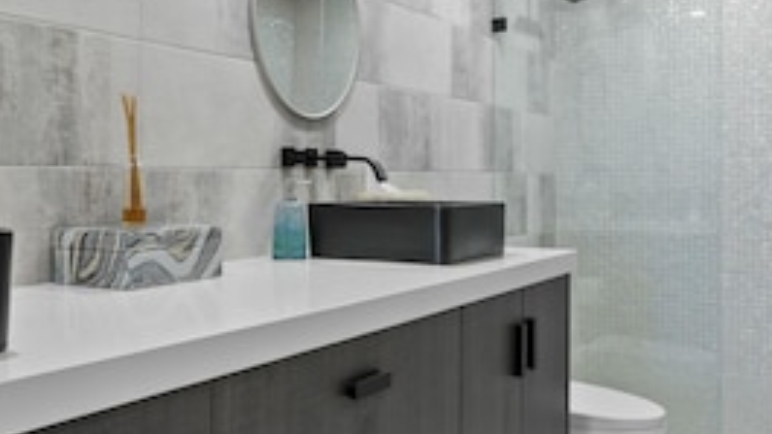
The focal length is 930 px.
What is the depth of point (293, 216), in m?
2.16
